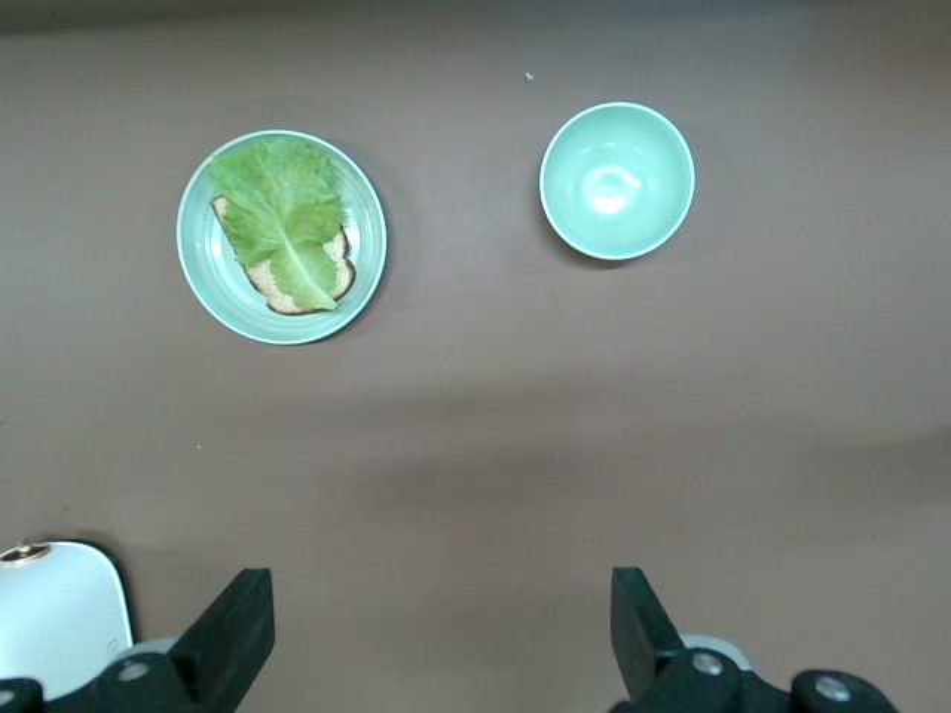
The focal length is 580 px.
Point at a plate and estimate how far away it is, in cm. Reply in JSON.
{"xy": [223, 288], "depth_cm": 55.8}
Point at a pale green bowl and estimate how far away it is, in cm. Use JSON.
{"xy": [615, 184], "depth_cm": 54.4}
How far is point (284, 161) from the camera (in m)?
0.528
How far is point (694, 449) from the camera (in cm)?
58.3
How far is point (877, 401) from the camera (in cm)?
57.4
